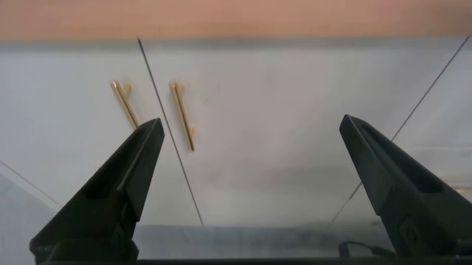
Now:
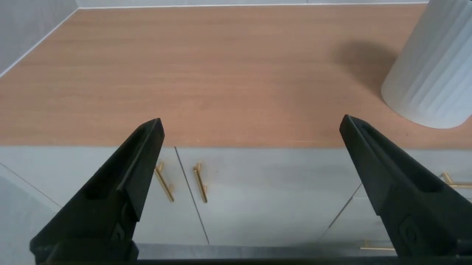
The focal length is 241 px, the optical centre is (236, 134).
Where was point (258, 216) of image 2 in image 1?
[262, 180]
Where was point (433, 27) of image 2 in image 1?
out of view
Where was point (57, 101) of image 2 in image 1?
out of view
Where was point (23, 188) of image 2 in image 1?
out of view
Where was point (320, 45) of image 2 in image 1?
out of view
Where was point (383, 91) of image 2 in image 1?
out of view
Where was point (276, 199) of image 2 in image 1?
[285, 149]
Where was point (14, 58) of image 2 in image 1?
out of view
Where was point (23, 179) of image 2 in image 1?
out of view
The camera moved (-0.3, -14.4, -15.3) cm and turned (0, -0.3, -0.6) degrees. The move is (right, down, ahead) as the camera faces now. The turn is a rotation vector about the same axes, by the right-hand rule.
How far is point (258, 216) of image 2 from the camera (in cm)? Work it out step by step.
Match in image 1: (262, 180)
Lens distortion: small
With the camera's turn undone = (262, 180) rotated by (0, 0.3, 0.6) degrees = (263, 180)
Parallax in y = 180 − 216 = -36 px
Pixels from centre = 180 − 134 = 46 px
Depth = (focal length × move down − pixels from centre × move ahead) / parallax = (241 × (-14.4) − 46 × (-15.3)) / (-36) = (-3470.4 − (-703.8)) / (-36) = -2766.6 / (-36) = 76.8 cm
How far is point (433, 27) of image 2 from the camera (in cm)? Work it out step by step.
Match in image 1: out of view, so can't triangulate
Depth ≈ 37.0 cm
